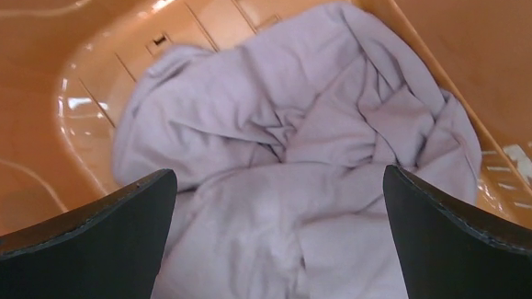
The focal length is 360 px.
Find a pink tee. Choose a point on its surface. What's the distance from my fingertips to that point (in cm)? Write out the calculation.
Where the fingertips would meet: at (278, 175), depth ≈ 14.9 cm
Pink tee: at (299, 209), depth ≈ 22.8 cm
Ahead = object depth − fingertip depth = 22.8 − 14.9 = 7.9 cm
Right of the fingertips ≈ 1.0 cm
Down from the fingertips ≈ 3.1 cm
Straight-line distance = √(ahead² + right² + down²) = √(7.9² + 1.0² + 3.1²) = 8.5 cm
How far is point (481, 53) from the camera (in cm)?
21.2
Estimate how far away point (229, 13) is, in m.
0.281
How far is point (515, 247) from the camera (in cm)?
6.7
